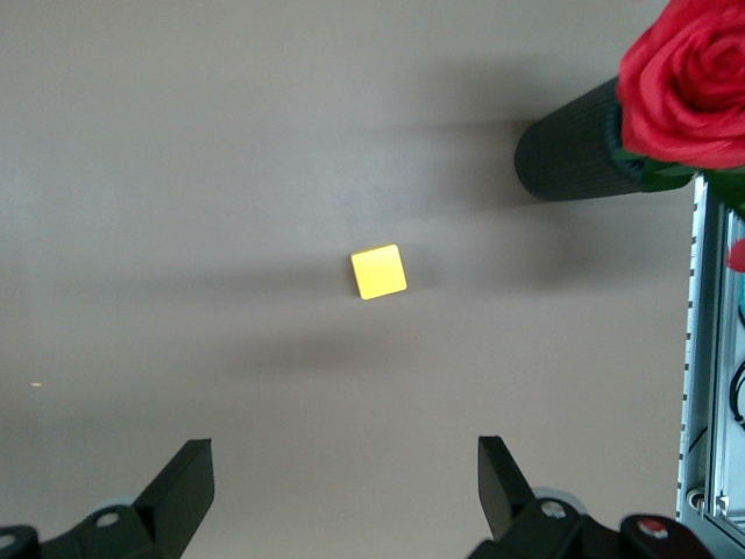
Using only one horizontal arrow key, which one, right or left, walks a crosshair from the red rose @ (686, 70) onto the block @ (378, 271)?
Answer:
left
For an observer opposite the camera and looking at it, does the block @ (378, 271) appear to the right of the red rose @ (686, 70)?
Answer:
yes
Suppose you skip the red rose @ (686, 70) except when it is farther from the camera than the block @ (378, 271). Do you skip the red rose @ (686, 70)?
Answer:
yes
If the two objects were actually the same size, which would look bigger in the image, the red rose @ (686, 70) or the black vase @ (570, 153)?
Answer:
the red rose
